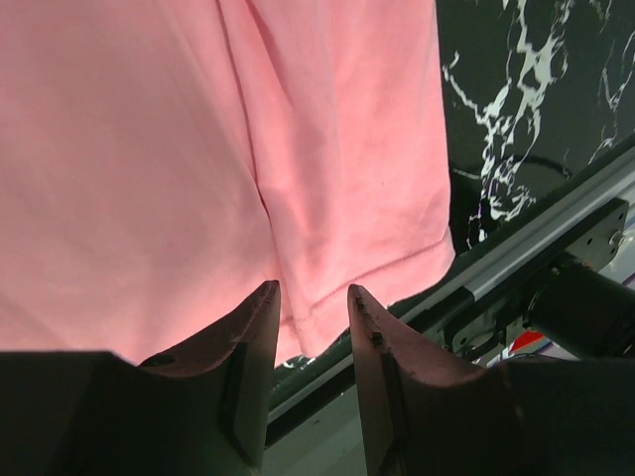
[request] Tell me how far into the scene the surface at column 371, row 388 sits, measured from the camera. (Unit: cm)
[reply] About 10.1 cm from the camera.
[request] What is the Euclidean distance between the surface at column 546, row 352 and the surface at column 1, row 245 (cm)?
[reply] 39.4 cm
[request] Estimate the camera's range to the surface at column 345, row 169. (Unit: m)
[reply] Somewhere near 0.167 m.
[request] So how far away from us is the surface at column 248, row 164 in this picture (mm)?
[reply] It's about 148 mm away.
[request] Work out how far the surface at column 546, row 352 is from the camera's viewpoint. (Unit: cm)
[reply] It's roughly 34.8 cm from the lens.
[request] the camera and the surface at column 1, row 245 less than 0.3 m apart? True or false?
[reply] True
